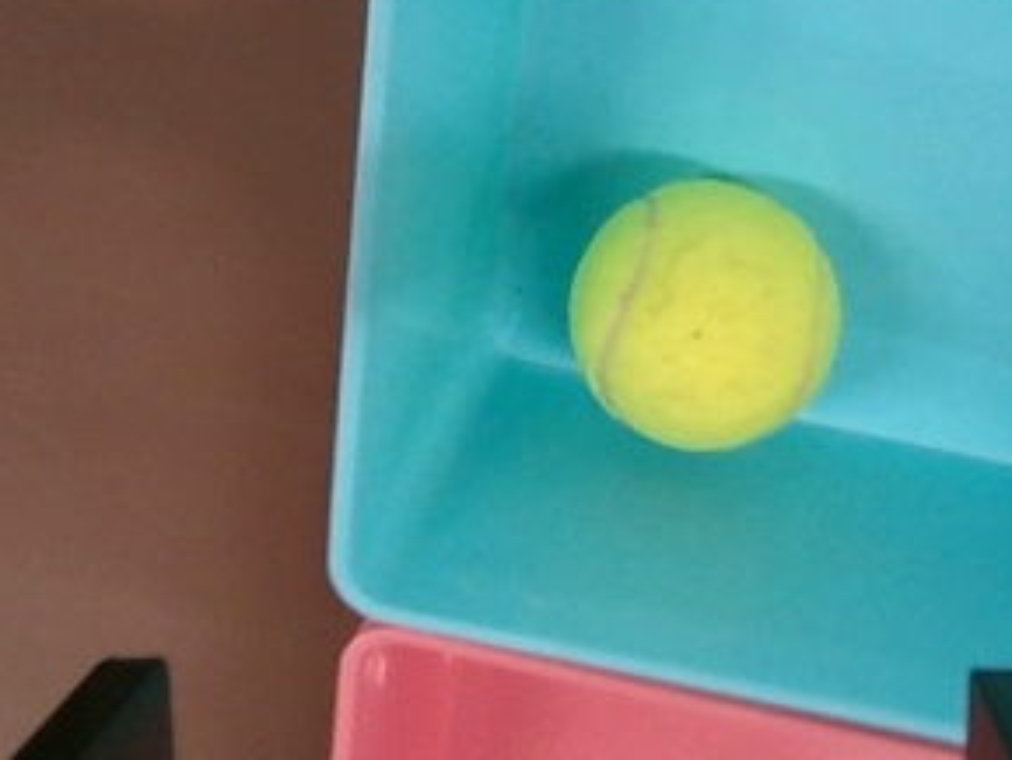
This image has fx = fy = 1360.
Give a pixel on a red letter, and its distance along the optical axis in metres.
The camera can't see the red letter from here.
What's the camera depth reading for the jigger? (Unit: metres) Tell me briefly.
I can't spot any jigger.
